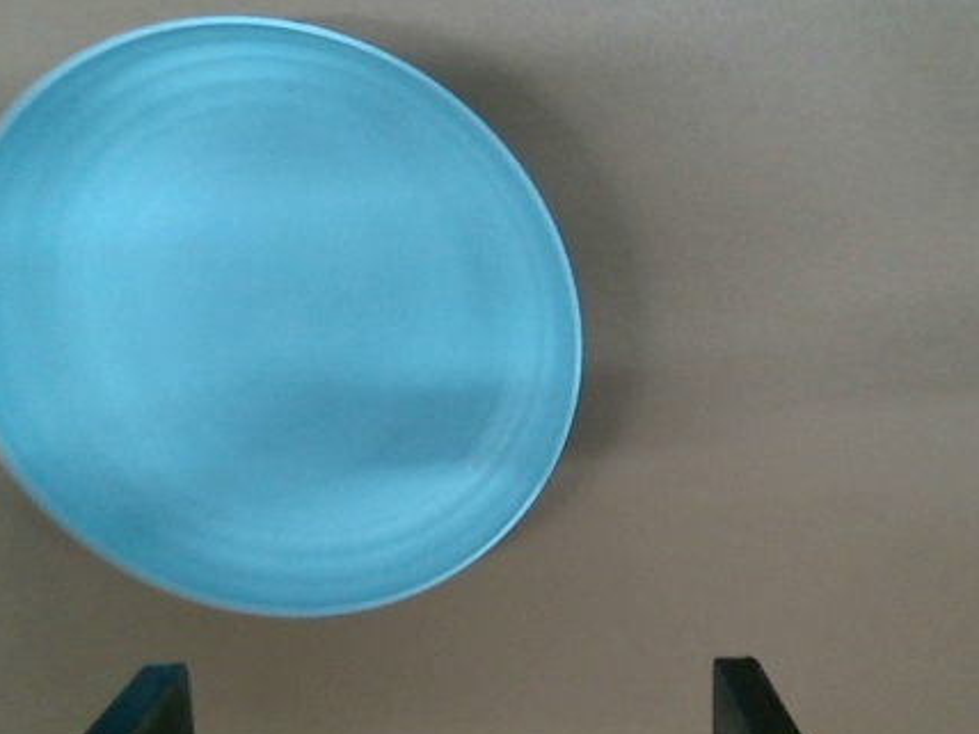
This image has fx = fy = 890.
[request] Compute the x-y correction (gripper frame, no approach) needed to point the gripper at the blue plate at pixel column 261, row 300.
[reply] left 7.2 centimetres, up 6.0 centimetres
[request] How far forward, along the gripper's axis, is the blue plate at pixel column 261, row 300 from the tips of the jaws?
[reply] about 14.1 centimetres
